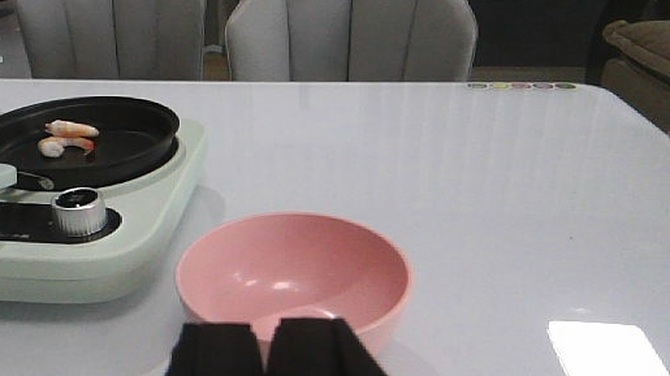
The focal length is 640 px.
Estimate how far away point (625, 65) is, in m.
1.48
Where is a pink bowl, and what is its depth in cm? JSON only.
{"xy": [260, 269], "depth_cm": 43.5}
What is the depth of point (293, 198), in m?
0.57
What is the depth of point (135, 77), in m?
1.80
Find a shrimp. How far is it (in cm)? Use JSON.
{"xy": [50, 146], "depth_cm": 52.1}
